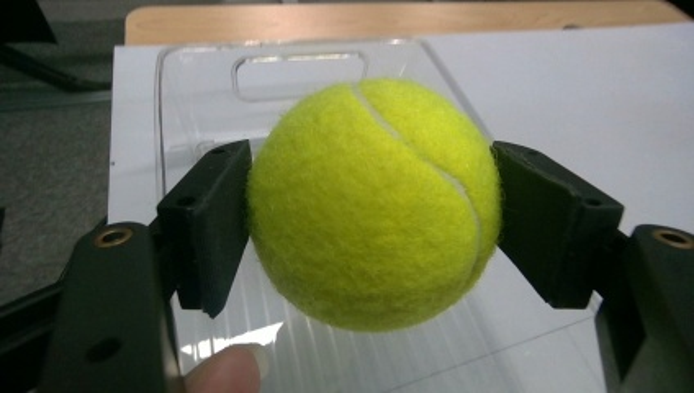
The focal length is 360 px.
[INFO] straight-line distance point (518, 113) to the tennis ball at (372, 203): 0.310 metres
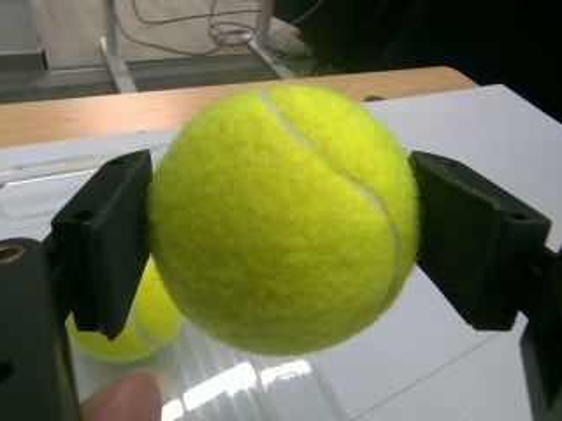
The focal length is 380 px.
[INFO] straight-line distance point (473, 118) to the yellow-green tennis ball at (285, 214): 0.570 metres
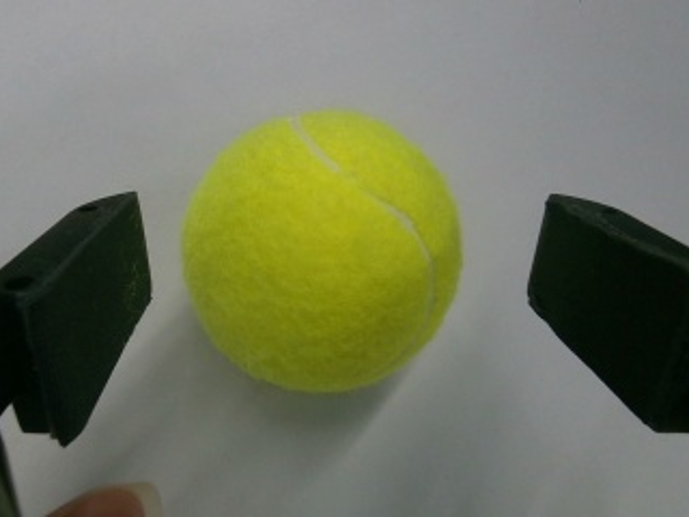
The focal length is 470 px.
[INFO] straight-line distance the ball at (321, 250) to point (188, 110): 0.104 metres
